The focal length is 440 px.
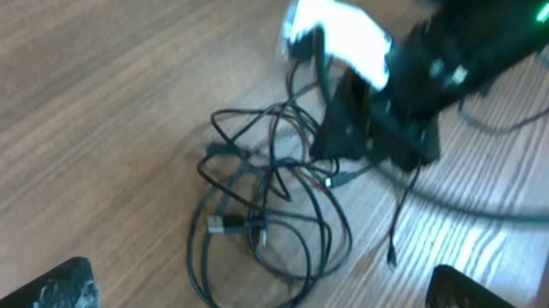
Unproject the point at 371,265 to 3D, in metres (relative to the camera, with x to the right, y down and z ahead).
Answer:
(0.090, 0.105, 0.416)

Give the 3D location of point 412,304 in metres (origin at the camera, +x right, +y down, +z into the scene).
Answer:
(0.130, 0.142, 0.420)

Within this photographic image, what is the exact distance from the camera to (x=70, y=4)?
37.8cm

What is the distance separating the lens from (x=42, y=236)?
0.308 meters

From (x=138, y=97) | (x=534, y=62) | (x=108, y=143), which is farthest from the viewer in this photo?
(x=534, y=62)

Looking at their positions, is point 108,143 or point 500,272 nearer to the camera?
point 108,143

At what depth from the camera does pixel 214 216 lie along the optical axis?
0.368 metres

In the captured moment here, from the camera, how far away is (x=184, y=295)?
13.25 inches

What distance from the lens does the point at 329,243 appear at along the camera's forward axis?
1.330 ft

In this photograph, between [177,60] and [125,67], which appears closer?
[125,67]

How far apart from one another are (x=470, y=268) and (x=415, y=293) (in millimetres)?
83

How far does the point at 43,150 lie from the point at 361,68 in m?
0.243

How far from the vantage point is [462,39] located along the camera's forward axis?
0.244 meters

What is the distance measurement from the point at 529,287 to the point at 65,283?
53.8 centimetres

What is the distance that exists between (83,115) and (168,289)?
0.155 meters

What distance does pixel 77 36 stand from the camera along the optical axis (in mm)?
370

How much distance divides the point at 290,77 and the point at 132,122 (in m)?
0.173

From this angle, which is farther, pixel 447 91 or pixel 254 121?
pixel 254 121

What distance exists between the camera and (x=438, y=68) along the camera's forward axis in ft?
0.850

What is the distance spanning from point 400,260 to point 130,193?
0.861 feet

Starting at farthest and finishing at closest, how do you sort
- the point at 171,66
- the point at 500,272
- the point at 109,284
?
1. the point at 500,272
2. the point at 171,66
3. the point at 109,284

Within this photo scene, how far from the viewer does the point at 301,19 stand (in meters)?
0.286

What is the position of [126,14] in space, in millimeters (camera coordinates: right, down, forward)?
(-139, -132, 398)
